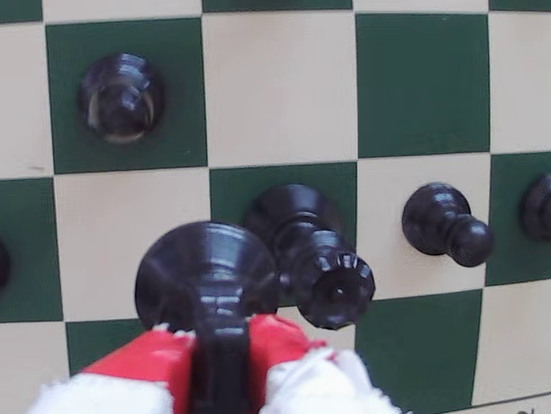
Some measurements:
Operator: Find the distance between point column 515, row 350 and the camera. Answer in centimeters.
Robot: 23.7 cm
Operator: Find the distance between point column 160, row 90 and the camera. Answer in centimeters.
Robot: 19.9 cm
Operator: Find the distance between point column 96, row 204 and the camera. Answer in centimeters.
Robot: 20.7 cm
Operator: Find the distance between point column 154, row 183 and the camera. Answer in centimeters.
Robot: 20.8 cm
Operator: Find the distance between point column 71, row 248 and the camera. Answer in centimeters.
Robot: 20.8 cm
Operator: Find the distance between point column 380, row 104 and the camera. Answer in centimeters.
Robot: 21.4 cm
